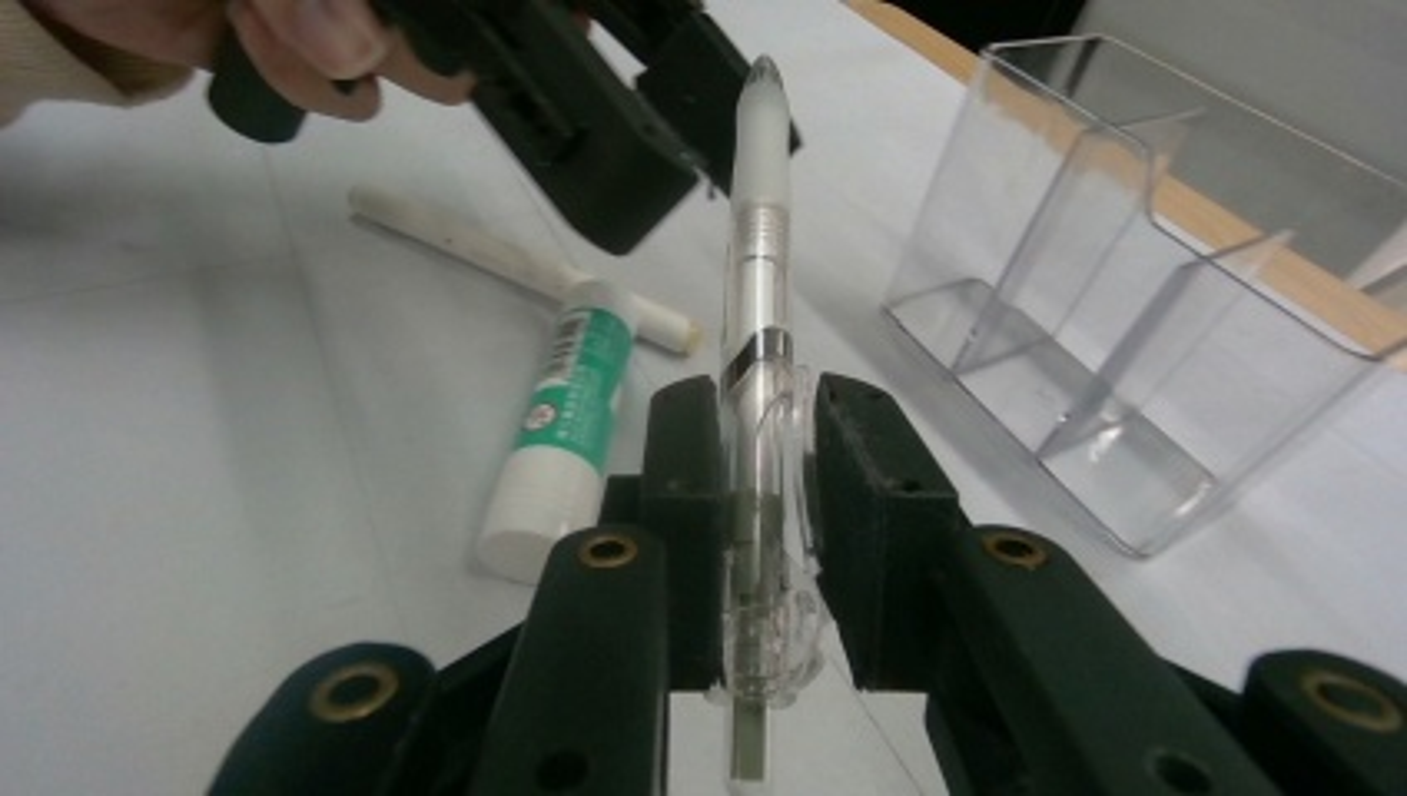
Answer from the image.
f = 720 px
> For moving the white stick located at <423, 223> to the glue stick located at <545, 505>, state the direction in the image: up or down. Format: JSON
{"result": "down"}
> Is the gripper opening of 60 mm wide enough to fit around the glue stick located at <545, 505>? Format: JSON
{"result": true}
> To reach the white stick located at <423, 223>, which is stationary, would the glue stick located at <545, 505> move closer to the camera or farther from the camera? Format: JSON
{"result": "farther"}
